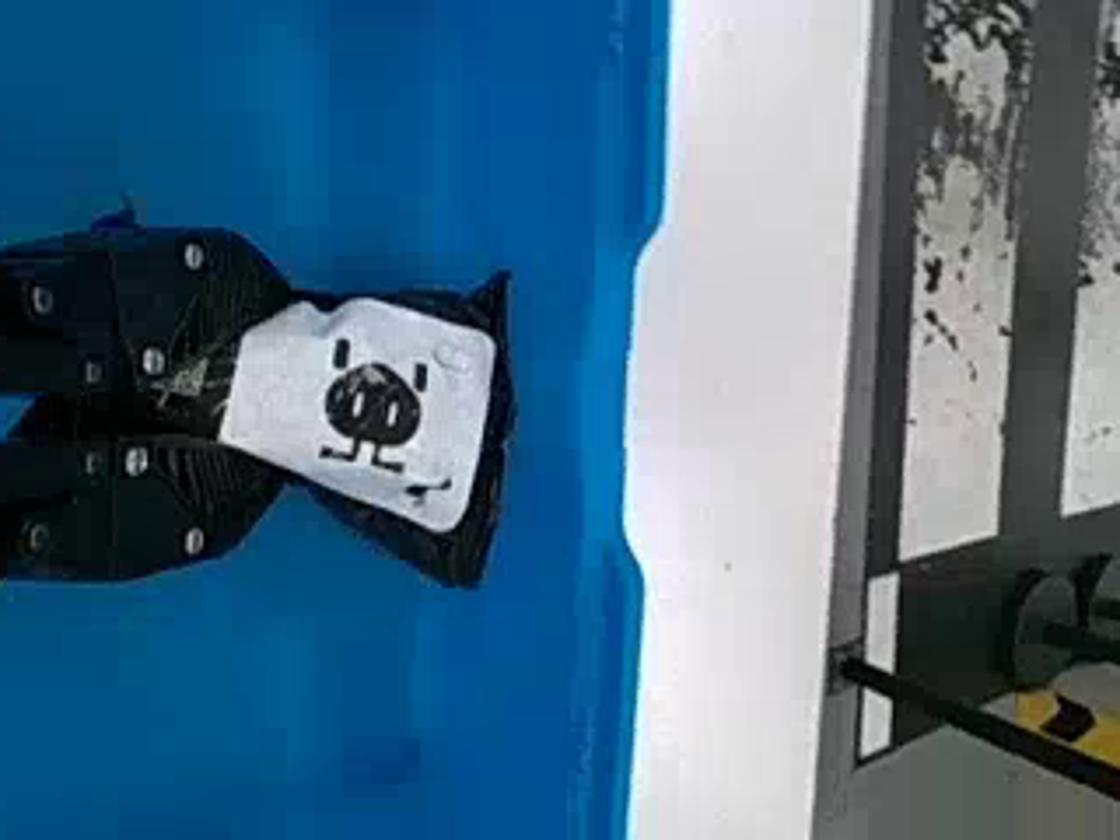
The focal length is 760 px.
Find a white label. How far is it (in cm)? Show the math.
Pixel: (358, 407)
Edges: (239, 365), (480, 438)
Apparent span = sqrt((480 - 239)^2 + (438 - 365)^2) = 252 px
Physical span: about 6.0 cm
Distance = focal length * physical span / apparent span = 760 * 6.0 / 252 = 18.1 cm
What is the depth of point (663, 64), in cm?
18.1
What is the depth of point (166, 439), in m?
0.147
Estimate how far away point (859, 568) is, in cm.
160.8
